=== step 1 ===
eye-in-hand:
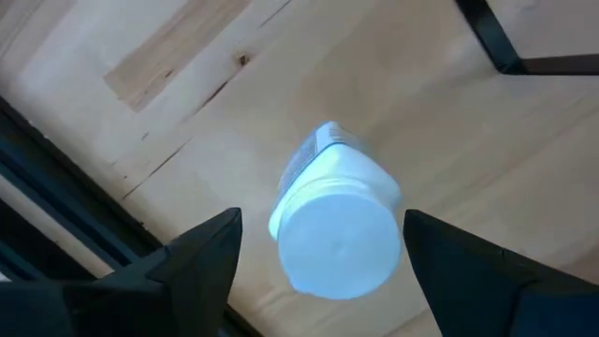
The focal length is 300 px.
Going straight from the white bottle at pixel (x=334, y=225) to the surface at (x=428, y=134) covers 10.7cm.
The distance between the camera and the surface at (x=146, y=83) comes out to 16.4cm.
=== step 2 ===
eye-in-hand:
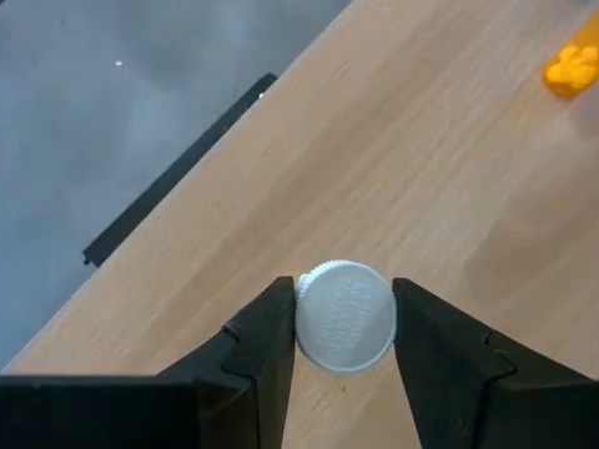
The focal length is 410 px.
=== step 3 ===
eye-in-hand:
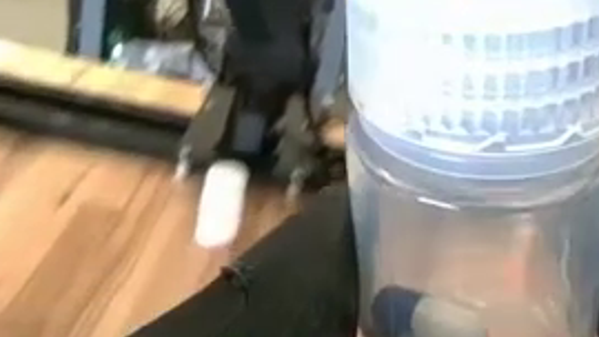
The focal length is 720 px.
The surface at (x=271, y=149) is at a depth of 72.3cm.
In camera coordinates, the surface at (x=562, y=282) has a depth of 8.7cm.
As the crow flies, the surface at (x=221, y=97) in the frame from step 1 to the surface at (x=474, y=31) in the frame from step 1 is 13.4cm.
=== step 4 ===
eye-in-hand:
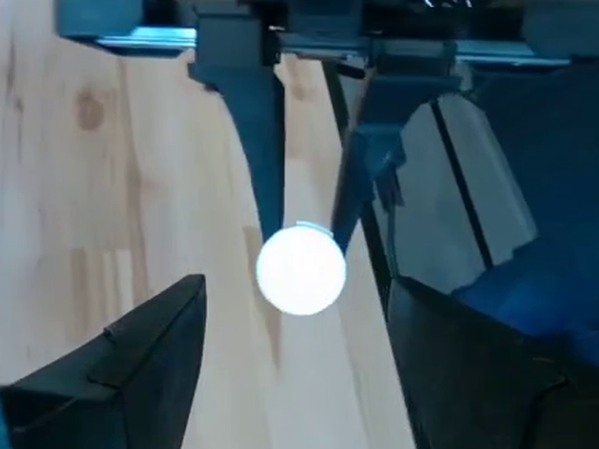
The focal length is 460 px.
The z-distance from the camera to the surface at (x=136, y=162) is 34.4cm.
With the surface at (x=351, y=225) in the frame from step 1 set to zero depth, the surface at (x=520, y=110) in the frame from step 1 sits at 7.4cm.
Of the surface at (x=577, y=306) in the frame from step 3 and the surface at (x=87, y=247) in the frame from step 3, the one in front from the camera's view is the surface at (x=577, y=306) in the frame from step 3.
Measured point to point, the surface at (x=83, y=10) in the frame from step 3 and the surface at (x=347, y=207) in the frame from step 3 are 185.0cm apart.
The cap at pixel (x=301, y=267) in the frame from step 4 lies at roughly 13.3cm from the camera.
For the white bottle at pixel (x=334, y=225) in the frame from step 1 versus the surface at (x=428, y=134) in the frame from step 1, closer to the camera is the white bottle at pixel (x=334, y=225) in the frame from step 1.
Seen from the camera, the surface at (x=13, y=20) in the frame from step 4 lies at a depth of 32.6cm.
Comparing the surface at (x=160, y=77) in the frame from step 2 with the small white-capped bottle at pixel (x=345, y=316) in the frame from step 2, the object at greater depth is the surface at (x=160, y=77) in the frame from step 2.
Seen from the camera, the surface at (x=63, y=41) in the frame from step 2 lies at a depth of 94.9cm.
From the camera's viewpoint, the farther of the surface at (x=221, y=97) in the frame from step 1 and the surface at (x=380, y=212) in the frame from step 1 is the surface at (x=221, y=97) in the frame from step 1.
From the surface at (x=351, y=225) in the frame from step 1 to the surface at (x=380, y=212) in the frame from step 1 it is 0.9cm.
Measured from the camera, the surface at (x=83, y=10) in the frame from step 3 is 182.6cm away.
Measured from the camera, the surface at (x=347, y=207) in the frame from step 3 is 9.6cm away.
